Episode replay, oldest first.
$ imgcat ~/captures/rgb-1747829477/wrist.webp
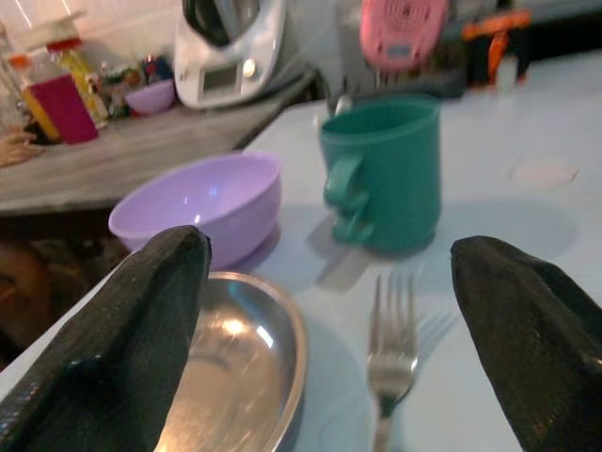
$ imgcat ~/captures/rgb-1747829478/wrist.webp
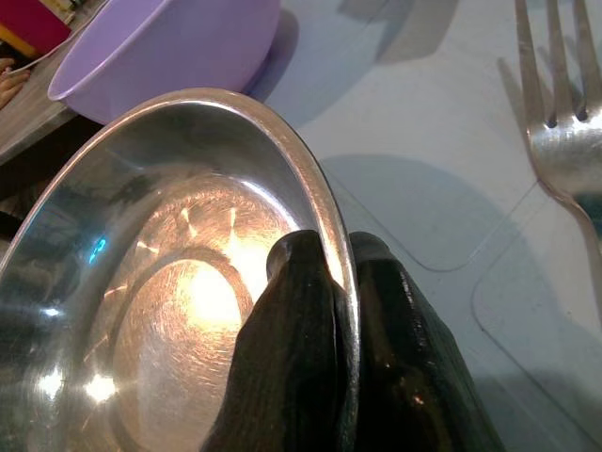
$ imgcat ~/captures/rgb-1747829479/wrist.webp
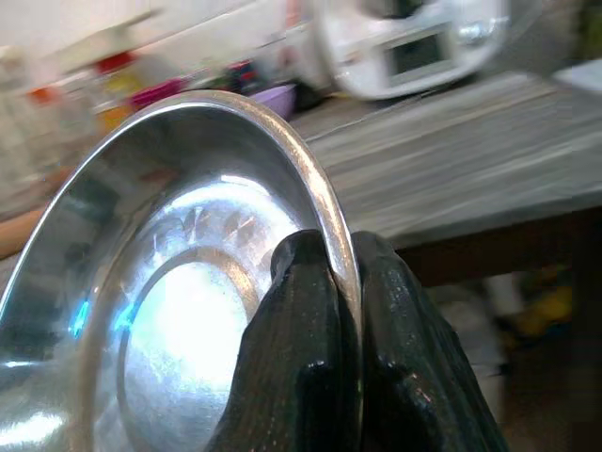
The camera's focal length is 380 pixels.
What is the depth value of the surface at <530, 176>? 32.1 cm.
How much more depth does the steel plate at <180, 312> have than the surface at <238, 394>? 8.9 cm.
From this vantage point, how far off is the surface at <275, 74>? 87.4 cm.
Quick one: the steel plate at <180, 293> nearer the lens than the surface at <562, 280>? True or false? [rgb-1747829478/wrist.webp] False.
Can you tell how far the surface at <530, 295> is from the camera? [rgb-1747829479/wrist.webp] 83.1 cm.
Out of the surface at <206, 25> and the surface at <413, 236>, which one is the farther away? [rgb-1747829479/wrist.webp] The surface at <206, 25>.
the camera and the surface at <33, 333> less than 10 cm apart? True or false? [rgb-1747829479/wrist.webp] False.
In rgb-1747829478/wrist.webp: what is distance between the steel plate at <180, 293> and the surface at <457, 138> 11.2 cm.
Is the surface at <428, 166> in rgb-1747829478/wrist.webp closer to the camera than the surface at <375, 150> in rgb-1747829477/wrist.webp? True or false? True.
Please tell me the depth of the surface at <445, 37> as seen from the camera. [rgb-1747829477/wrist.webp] 58.5 cm.
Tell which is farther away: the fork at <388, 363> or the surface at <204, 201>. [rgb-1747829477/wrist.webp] The surface at <204, 201>.
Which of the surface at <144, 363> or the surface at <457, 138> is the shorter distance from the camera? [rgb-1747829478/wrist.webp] The surface at <457, 138>.
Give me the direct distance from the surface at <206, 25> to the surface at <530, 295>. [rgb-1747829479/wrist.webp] 94.6 cm.
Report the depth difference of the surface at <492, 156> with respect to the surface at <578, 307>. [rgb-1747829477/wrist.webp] 30.8 cm.
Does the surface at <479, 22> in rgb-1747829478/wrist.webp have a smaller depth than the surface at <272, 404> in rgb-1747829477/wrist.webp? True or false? True.
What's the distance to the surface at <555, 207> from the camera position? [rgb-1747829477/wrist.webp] 28.2 cm.
